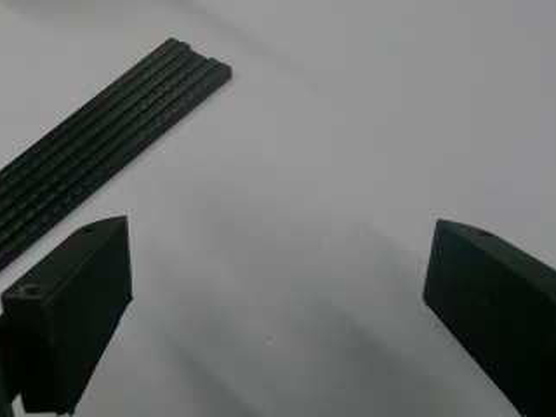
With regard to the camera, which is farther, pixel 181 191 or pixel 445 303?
pixel 181 191

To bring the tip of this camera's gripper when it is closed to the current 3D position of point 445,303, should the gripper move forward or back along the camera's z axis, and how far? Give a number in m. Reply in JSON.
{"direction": "back", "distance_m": 0.024}

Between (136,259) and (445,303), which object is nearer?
(445,303)

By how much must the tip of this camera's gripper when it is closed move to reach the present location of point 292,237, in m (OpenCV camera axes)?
(0.007, 0.004, 0.025)

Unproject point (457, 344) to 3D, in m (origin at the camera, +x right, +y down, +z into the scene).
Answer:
(0.056, 0.043, 0.124)

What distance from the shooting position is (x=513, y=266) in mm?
73

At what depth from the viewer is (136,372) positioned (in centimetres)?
11.1

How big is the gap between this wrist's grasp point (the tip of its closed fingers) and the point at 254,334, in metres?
0.034

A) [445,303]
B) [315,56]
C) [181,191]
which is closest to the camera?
[445,303]

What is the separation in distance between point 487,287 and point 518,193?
0.316 feet

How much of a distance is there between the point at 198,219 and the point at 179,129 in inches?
1.77

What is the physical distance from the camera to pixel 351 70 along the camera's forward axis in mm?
184

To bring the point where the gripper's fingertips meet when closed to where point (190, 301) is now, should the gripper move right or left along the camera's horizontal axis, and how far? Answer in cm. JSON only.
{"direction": "left", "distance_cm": 2.7}

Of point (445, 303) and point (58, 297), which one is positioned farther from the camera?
point (445, 303)

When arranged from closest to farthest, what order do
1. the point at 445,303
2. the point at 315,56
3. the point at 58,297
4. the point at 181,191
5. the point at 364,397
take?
the point at 58,297
the point at 445,303
the point at 364,397
the point at 181,191
the point at 315,56

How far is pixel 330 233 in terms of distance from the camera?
139mm

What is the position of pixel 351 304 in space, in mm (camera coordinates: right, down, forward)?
(24, 32, 127)

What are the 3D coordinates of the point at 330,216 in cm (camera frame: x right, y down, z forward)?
(1.9, 0.3, 14.3)

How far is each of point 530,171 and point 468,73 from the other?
57 millimetres

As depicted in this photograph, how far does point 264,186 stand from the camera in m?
0.147

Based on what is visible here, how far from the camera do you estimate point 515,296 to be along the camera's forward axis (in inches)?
2.79

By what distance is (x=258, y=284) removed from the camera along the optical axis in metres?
0.128

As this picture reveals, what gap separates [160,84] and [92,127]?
36mm

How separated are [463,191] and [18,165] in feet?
0.570

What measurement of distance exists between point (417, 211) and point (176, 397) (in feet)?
0.347

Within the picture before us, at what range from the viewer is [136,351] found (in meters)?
0.113

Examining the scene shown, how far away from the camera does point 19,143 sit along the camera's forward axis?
148 mm
